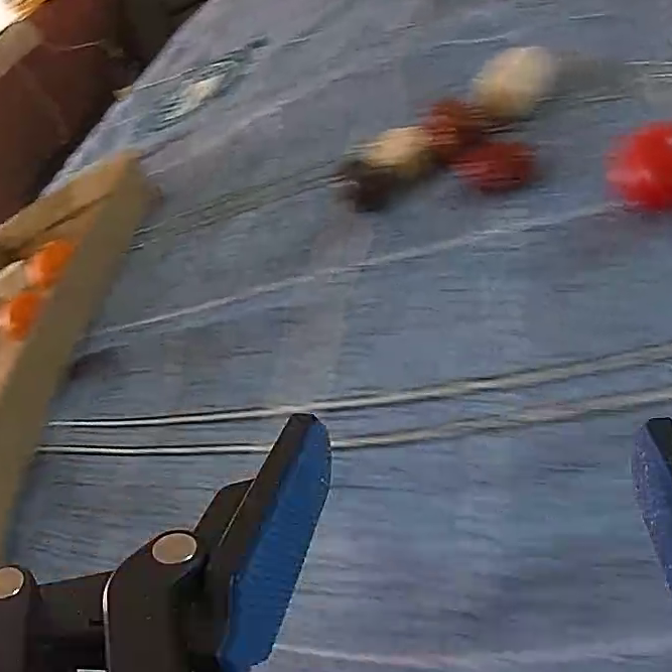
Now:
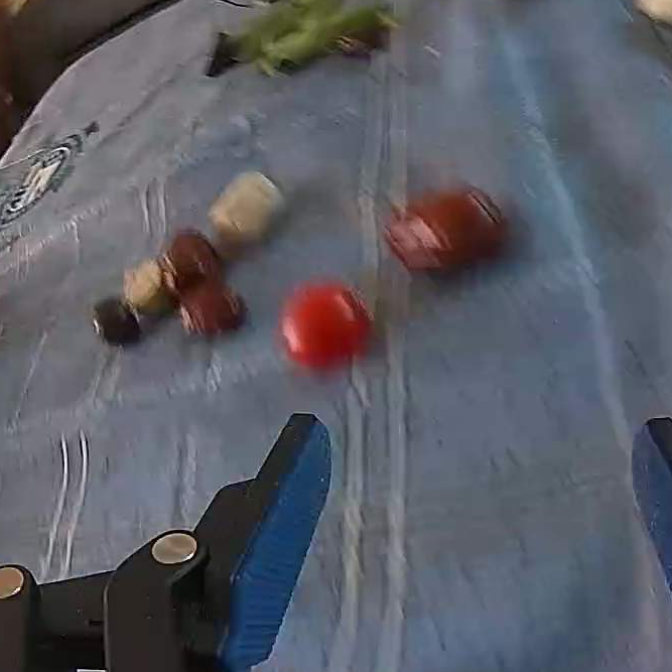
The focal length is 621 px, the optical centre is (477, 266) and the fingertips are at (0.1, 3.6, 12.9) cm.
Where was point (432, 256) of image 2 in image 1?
out of view
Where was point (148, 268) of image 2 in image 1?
[401, 134]
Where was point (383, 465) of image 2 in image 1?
out of view
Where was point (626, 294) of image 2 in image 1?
out of view
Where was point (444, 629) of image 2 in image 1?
out of view
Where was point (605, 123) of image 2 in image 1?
out of view
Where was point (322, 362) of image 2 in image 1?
[667, 201]
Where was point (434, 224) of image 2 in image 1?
out of view
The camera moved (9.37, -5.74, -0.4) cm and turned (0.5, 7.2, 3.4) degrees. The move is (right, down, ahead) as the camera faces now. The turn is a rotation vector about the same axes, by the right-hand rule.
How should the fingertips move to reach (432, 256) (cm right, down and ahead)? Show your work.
In image 1: out of view, so can't triangulate
Depth by eye ~ 22.3 cm
Right of the camera = (x - centre x) * depth / focal length = (432 - 477) * 22.3 / 621 = -1.6 cm
Down from the camera = (y - centre y) * depth / focal length = (256 - 266) * 22.3 / 621 = -0.4 cm
Offset = (right, down, depth) - fingertips = (-1.6, -0.4, 22.3) - (0.1, 3.6, 12.9) = (-1.7, -4.0, 9.4) cm
Would the fingertips close on that exact spot? no
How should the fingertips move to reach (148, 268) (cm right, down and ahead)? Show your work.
In image 1: (401, 134)
Lens distortion: too large to triangulate
Depth by eye ~ 28.4 cm
Right of the camera ~ -16.7 cm
Down from the camera ~ 0.1 cm
Offset = (right, down, depth) - fingertips = (-16.7, 0.1, 28.4) - (0.1, 3.6, 12.9) = (-16.8, -3.5, 15.5) cm
Would the fingertips close on that exact spot? no
